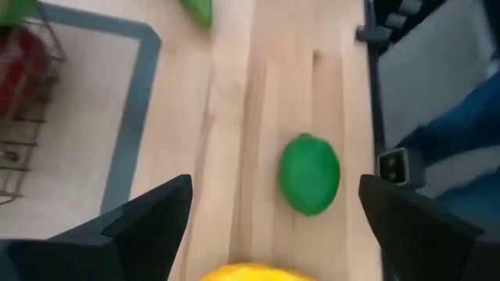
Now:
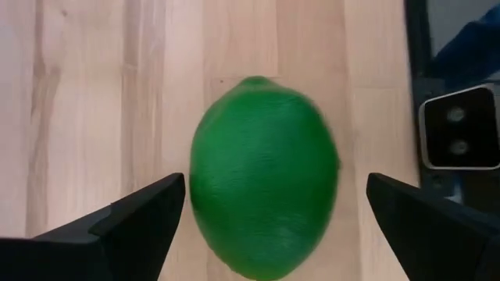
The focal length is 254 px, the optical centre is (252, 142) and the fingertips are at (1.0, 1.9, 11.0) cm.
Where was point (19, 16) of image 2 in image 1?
[200, 91]
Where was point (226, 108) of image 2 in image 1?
[294, 147]
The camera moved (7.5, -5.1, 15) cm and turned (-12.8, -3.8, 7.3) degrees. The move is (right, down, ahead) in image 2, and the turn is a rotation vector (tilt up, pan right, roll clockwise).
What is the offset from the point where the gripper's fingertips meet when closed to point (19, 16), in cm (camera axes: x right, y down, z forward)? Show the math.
In image 1: (200, 91)
Lens distortion: small
With the camera's turn undone = (200, 91) rotated by (12.8, 3.8, -7.3) degrees = (204, 36)
Parallax in x = 204 − 19 = 185 px
Pixels from centre = 204 − 252 = -48 px
Depth = (focal length × move right − pixels from centre × move ahead) / parallax = (254 × 7.5 − (-48) × 15) / 185 = (1905 − (-720)) / 185 = 2625 / 185 = 14.2 cm
Right of the camera = (x − centre x) × depth / focal length = (19 − 252) × 14.2 / 254 = -13.0 cm
Down from the camera = (y − centre y) × depth / focal length = (16 − 142) × 14.2 / 254 = -7.0 cm
Offset = (right, down, depth) − fingertips = (-13.0, -7.0, 14.2) − (1.0, 1.9, 11.0) = (-14.0, -8.9, 3.2) cm
Between the fingers? no
